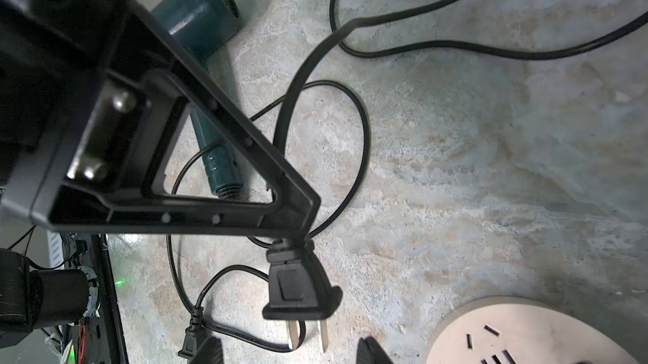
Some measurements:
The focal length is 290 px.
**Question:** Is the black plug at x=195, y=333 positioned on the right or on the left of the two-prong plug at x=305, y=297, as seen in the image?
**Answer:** left

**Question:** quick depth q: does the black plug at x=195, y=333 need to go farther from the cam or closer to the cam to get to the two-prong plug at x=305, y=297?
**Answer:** closer

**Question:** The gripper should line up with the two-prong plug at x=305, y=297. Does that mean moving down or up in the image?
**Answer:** up

